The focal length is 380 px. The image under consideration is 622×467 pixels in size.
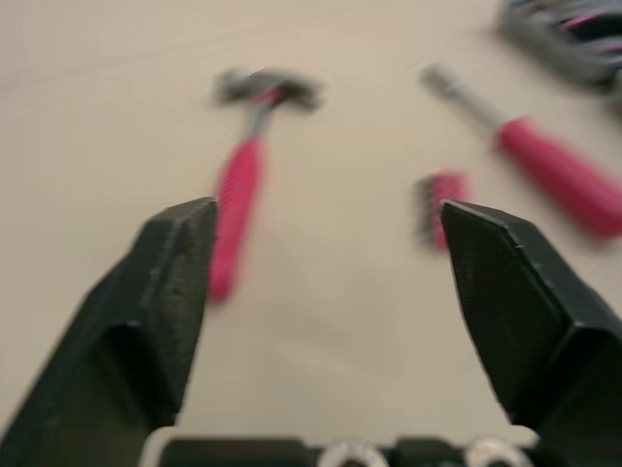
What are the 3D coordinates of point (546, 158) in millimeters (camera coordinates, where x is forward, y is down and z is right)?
(171, -34, 107)

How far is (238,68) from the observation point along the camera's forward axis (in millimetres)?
222

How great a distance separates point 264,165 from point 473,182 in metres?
0.097

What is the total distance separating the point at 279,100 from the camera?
0.206 metres

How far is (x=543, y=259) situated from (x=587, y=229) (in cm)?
12.4

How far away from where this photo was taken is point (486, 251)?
75 millimetres

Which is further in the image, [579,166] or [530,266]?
[579,166]

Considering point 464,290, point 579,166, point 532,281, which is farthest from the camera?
point 579,166

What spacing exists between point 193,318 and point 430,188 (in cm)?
12.8

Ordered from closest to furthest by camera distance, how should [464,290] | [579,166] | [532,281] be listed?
1. [532,281]
2. [464,290]
3. [579,166]

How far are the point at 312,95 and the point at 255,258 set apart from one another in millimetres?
107

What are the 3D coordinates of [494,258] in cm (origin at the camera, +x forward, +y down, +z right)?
(7.2, 0.5, 3.5)

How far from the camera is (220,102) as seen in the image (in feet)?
0.672

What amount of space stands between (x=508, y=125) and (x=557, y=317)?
16.0 cm

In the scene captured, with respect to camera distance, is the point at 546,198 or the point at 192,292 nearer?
the point at 192,292

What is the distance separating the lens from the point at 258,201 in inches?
6.41

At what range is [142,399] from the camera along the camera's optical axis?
6.2cm

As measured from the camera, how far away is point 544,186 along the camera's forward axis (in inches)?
6.79

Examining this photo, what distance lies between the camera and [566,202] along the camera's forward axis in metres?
0.165

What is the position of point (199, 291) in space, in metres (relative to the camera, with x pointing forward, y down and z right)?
(0.080, 0.012, -0.023)

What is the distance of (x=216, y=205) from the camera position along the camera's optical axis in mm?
100

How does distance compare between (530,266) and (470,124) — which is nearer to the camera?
(530,266)
